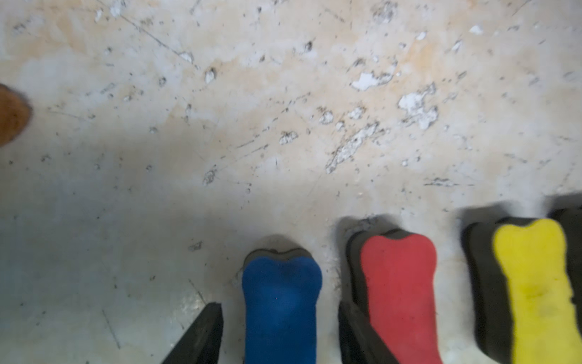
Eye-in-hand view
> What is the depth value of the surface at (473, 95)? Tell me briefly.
About 149 mm.
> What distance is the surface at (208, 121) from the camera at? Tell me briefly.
130 mm, roughly.
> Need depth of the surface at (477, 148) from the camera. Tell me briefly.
148 mm, roughly.
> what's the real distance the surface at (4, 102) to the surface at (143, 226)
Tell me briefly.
83 mm or so.
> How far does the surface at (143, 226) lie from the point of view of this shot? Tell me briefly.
The surface at (143, 226) sits about 124 mm away.
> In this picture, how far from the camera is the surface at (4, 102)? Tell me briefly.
Somewhere near 109 mm.
